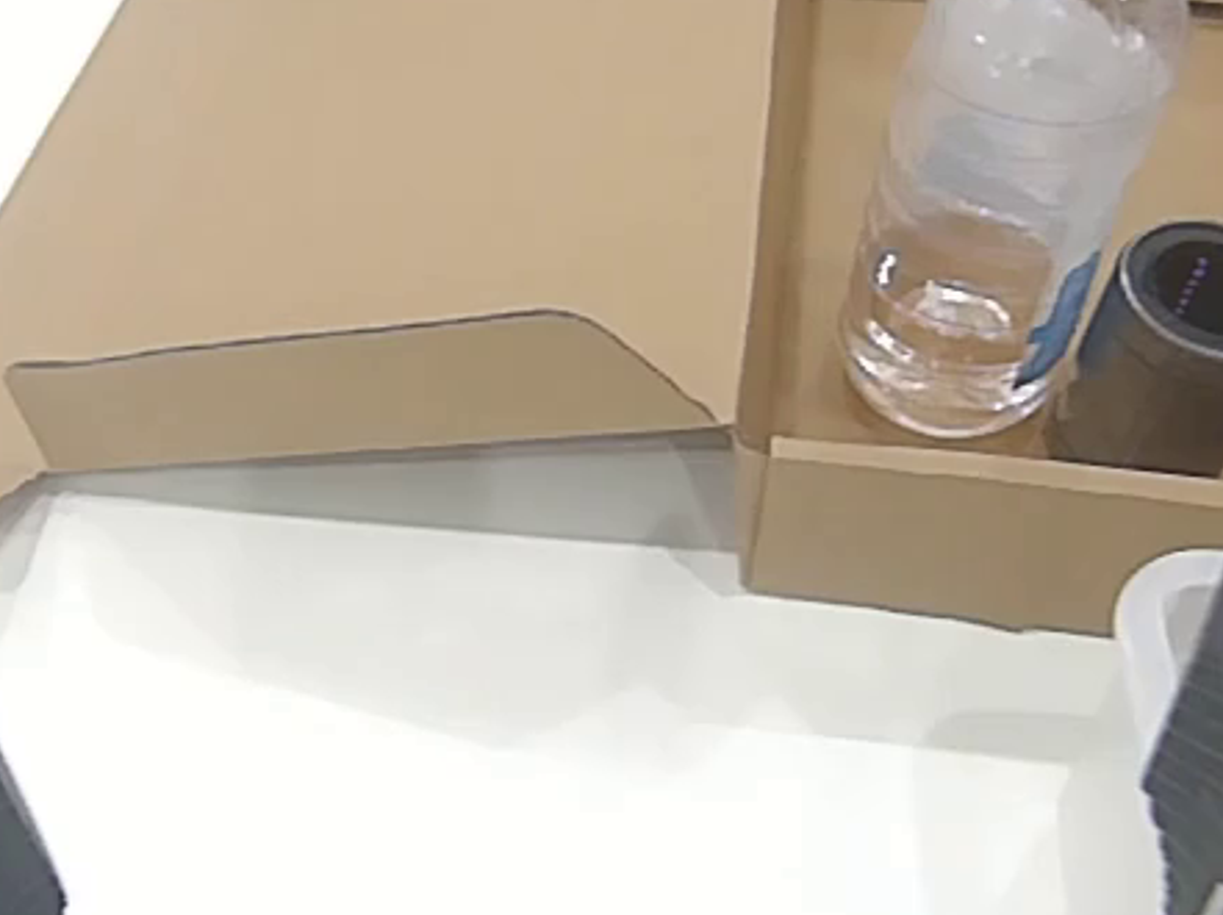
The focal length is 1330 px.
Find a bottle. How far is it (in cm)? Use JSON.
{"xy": [1030, 103], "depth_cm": 30.0}
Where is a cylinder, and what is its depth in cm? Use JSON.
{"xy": [1202, 317], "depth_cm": 35.7}
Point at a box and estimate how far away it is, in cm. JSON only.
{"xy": [486, 145], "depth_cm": 42.0}
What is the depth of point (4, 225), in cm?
46.1
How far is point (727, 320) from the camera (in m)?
0.345
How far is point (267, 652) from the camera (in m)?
0.365
